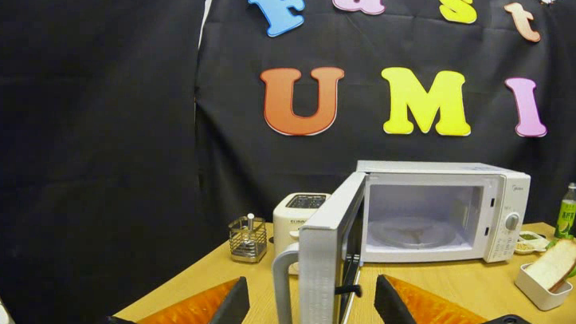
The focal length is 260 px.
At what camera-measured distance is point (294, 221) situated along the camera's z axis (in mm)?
457

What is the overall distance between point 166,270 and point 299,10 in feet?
4.063

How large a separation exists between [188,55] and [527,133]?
1351 millimetres

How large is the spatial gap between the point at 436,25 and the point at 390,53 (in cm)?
27.1

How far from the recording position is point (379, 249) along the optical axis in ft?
1.642

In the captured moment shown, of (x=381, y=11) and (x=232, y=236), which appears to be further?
(x=381, y=11)

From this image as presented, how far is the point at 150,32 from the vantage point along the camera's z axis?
27.17 inches

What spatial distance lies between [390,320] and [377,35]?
1.027 m

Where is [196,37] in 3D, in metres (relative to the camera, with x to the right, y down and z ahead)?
(-0.376, -0.557, 0.855)

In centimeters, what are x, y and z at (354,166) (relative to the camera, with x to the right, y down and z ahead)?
(23.5, 1.7, 87.5)

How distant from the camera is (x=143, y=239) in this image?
2.334ft

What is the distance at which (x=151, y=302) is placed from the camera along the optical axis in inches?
13.47

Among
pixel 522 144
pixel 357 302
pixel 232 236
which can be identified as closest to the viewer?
pixel 357 302

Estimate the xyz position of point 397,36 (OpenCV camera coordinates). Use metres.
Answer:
(0.407, -0.567, 0.821)

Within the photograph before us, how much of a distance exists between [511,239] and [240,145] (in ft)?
2.903

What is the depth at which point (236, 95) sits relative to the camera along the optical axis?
0.913 m

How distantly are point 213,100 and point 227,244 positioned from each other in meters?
0.585

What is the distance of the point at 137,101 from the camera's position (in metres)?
0.698

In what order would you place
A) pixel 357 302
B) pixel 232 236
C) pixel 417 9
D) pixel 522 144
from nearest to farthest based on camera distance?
pixel 357 302, pixel 232 236, pixel 522 144, pixel 417 9

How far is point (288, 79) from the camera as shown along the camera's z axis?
0.904 m

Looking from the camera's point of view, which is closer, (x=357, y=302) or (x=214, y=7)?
(x=357, y=302)

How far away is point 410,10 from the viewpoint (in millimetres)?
794

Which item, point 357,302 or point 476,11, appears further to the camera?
point 476,11
